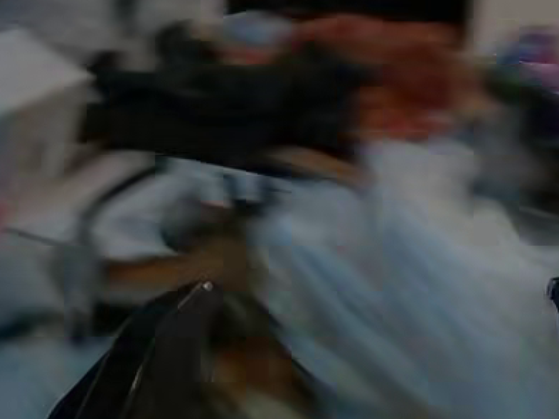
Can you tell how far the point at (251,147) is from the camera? 0.386 metres
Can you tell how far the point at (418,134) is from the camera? 0.434 metres
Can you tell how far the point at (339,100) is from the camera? 0.396 metres
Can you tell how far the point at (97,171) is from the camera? 0.360 metres
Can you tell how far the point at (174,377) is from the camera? 0.089 metres
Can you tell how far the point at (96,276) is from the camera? 0.229 metres
